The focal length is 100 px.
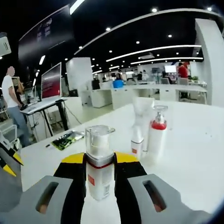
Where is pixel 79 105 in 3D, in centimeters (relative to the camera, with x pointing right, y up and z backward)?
(-69.9, 14.7, -205.5)

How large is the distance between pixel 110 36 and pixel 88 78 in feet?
7.25

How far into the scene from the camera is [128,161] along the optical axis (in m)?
0.09

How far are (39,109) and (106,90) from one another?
3514mm

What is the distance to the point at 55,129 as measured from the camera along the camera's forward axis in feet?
6.83

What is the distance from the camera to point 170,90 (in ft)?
6.08

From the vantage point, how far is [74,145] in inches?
14.97

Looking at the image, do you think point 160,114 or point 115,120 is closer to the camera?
point 160,114

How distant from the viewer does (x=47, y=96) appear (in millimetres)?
647

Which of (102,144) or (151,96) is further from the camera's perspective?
(151,96)

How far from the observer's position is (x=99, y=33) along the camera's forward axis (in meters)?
2.54

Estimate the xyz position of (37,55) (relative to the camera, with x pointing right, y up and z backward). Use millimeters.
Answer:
(-523, 410, -469)

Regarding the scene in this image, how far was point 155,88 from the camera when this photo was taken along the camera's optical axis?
213.9 centimetres

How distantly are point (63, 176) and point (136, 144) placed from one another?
20.6cm

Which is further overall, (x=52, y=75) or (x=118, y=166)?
(x=52, y=75)

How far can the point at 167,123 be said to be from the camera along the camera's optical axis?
461 millimetres

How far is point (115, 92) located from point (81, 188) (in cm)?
299.4

